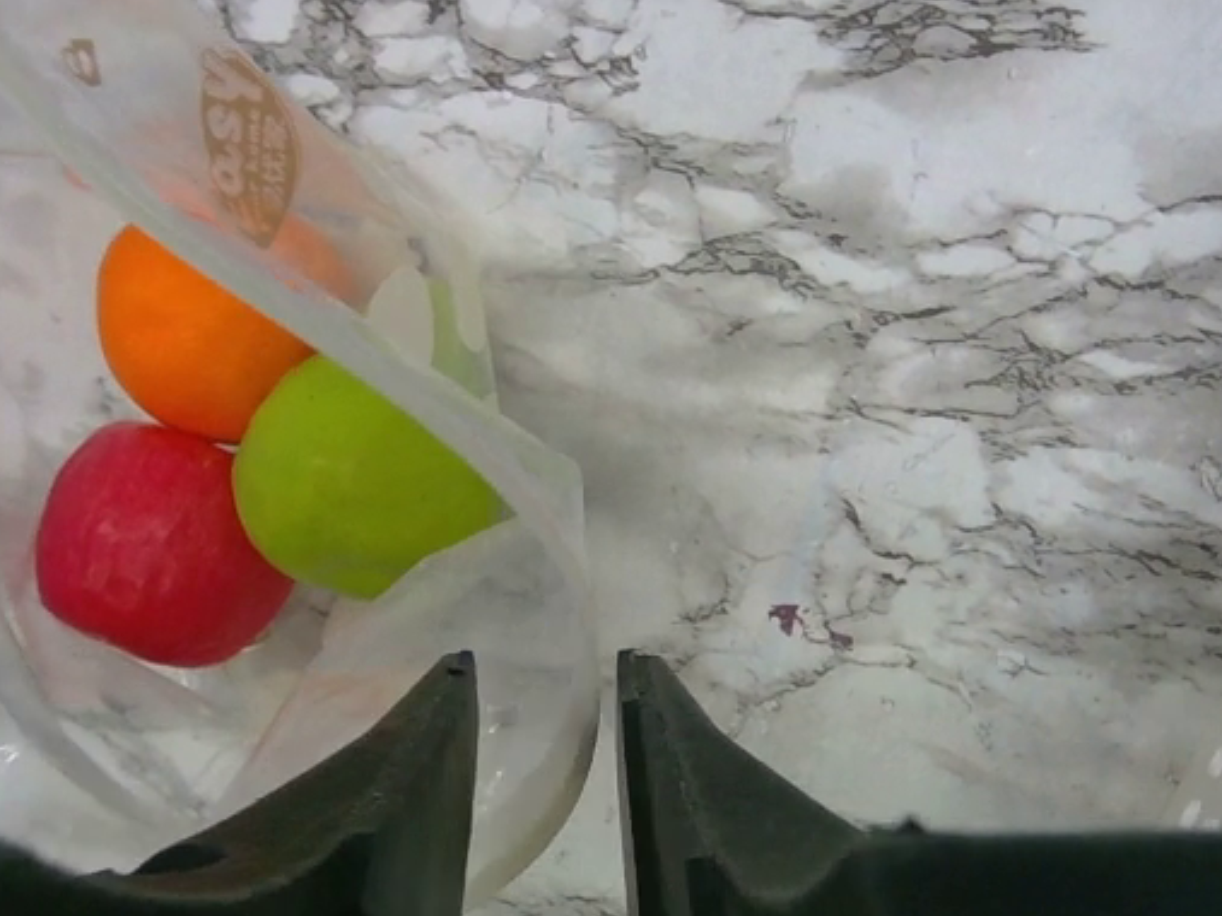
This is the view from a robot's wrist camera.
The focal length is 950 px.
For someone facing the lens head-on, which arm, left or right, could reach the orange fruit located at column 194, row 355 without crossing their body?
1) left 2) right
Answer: 2
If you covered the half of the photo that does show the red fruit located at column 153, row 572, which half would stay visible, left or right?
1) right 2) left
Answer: 1
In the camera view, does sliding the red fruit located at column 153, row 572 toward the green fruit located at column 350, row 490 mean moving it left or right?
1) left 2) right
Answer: 2
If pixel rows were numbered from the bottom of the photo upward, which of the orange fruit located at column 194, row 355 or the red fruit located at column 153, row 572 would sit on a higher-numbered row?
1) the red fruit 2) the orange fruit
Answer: 2
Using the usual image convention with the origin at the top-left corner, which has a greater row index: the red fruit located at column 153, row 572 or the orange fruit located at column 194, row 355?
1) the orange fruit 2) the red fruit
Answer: 2
